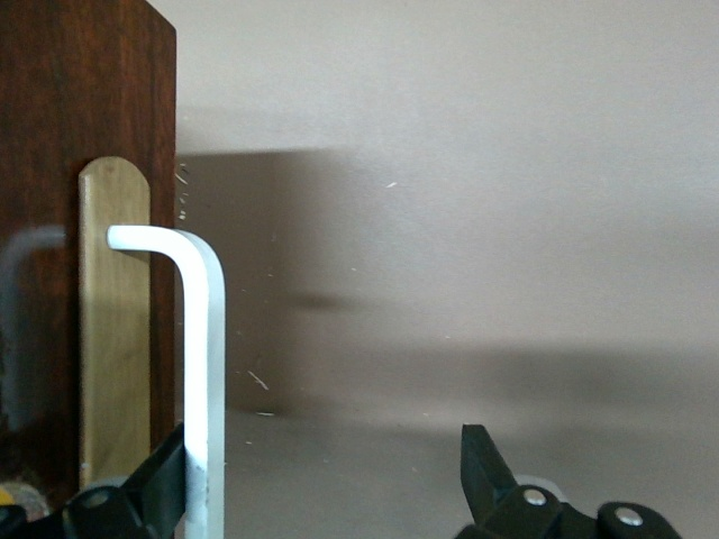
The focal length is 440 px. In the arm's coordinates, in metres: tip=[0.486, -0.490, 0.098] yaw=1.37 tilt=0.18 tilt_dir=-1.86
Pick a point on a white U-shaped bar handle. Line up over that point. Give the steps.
White U-shaped bar handle: pixel (196, 258)
Spot straight below the gripper: (377, 361)
Offset right in the picture ≈ -0.033 m
Offset up in the picture ≈ 0.070 m
Picture right, in the arm's axes = (cos(yaw), sin(yaw)) = (cos(1.37), sin(1.37)) = (0.199, 0.980)
Picture up, in the arm's axes = (-sin(yaw), cos(yaw)) = (-0.980, 0.199)
Move = offset right × picture right + offset up × picture up = -0.033 × (0.199, 0.980) + 0.070 × (-0.980, 0.199) = (-0.075, -0.018) m
New position = tip + move = (0.486, -0.490) + (-0.075, -0.018) = (0.411, -0.508) m
Length of the move = √((-0.075)² + (-0.018)²) = 0.077 m
Already lined up (within 0.02 m)? 0.077 ≥ 0.02, so no
